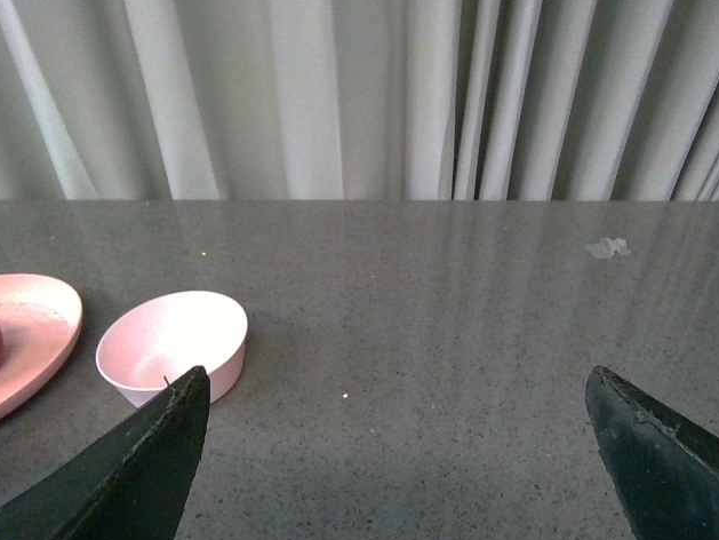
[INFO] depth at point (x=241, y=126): 67 cm
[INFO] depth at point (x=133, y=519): 7 cm
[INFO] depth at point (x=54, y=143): 66 cm
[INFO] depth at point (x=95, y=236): 60 cm
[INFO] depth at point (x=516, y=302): 48 cm
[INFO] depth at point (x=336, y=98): 61 cm
